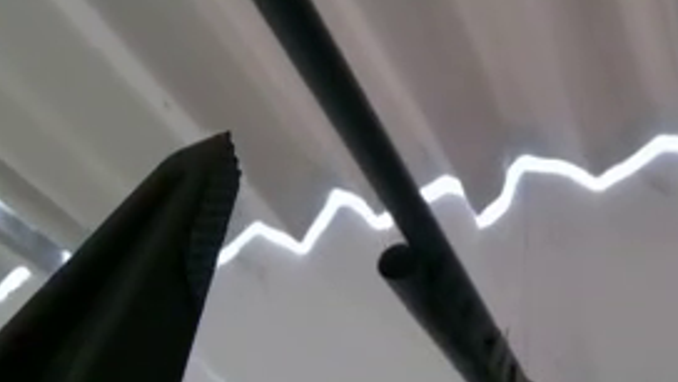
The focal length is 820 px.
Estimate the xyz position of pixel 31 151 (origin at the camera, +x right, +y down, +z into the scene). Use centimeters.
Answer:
(-48.4, -6.5, 140.4)

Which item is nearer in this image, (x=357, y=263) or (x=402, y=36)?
(x=402, y=36)

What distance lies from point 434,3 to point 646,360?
1.923ft

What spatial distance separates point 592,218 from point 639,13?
0.363 metres

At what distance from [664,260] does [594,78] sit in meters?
0.301

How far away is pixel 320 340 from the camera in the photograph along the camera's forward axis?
4.516 feet

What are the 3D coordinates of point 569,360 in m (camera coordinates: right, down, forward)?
(0.341, 0.252, 1.173)

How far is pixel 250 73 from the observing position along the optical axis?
121.7cm

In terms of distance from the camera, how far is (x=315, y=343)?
137.7 cm

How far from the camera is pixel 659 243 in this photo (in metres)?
1.200

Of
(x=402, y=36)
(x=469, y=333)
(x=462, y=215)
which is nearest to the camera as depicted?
(x=469, y=333)

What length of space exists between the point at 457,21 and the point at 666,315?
1.722 ft

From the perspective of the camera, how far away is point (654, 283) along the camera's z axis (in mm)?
1173

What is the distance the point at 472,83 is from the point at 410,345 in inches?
16.80

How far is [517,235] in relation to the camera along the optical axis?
1.315 metres

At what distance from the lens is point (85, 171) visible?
4.699ft

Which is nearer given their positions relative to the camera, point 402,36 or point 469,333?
point 469,333

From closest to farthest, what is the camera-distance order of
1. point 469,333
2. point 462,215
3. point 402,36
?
point 469,333
point 402,36
point 462,215

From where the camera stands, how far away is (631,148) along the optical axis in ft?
4.088

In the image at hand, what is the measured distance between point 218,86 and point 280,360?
46.7cm

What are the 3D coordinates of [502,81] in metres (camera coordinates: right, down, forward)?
(0.239, -0.161, 1.174)

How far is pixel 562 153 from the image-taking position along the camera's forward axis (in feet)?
4.195

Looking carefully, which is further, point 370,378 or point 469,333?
point 370,378
